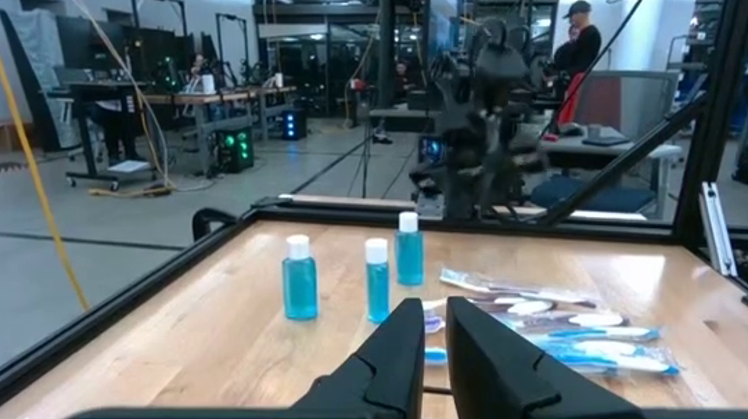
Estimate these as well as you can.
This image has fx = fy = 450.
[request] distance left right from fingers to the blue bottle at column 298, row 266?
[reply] left: 11 cm
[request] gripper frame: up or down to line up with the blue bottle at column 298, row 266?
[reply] down
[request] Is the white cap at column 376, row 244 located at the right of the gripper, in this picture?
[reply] no
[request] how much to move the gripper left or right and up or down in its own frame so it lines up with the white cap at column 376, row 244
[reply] left: 3 cm / down: 11 cm
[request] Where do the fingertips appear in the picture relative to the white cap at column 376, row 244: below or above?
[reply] below
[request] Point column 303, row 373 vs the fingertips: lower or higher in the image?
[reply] lower
